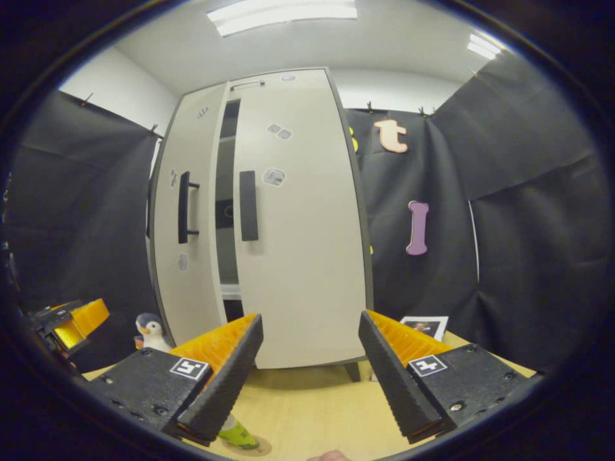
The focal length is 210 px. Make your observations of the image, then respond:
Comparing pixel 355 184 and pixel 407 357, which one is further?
pixel 355 184

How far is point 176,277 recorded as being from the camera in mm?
384

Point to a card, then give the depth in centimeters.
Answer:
[425, 326], 50.2 centimeters

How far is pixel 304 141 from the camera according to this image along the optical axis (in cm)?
42.2

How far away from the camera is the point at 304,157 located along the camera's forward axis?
1.368 ft

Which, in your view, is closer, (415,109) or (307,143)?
(307,143)

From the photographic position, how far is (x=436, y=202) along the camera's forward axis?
89.5 cm

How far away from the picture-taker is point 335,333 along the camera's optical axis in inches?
15.11

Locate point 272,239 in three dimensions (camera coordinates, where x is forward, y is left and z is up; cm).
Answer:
(40.1, 6.9, -1.9)

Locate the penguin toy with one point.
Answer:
(152, 332)

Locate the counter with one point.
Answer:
[310, 410]

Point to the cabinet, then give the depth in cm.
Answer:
(303,256), 39.8 cm

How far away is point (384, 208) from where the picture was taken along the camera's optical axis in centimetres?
91.8

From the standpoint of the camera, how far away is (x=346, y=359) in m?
0.376

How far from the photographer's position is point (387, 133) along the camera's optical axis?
0.969m

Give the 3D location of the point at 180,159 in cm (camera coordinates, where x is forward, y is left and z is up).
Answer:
(40.1, 30.5, 19.9)

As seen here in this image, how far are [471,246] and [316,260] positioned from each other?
3.096 ft

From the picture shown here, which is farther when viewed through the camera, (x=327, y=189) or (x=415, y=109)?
(x=415, y=109)

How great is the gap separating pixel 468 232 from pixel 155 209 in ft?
4.269

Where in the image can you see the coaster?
(264, 447)

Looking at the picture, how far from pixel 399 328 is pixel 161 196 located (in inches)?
21.73

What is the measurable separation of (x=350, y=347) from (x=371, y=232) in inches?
25.08
